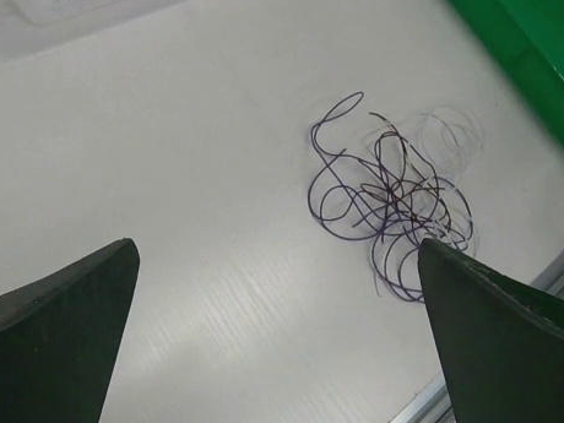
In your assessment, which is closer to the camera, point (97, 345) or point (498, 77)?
point (97, 345)

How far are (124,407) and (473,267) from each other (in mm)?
329

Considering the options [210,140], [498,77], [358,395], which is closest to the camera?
[358,395]

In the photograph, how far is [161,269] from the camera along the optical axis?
15.96 inches

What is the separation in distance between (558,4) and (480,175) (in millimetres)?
351

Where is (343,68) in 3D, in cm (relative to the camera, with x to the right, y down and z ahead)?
(6.9, -16.0, 53.1)

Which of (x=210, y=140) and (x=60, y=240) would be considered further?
(x=210, y=140)

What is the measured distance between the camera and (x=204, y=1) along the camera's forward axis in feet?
1.640

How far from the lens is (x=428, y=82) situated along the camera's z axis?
56.3 cm

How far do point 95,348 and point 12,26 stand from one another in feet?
1.381

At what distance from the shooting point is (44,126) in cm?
41.1

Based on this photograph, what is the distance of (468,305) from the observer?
112mm

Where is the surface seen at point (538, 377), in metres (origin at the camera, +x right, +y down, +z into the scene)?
(0.044, 0.028, 0.082)

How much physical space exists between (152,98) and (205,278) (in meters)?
0.177

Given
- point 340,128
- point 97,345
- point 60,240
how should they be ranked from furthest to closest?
1. point 340,128
2. point 60,240
3. point 97,345

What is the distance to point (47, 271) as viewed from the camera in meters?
0.378

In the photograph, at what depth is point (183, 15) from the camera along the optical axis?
0.487 m

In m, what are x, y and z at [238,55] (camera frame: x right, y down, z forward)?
(-0.045, -0.161, 0.493)

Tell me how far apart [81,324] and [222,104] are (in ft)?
1.257

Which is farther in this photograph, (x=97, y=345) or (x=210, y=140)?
(x=210, y=140)

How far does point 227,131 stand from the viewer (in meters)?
0.462

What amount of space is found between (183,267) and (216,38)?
0.790ft

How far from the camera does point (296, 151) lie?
47.9 centimetres
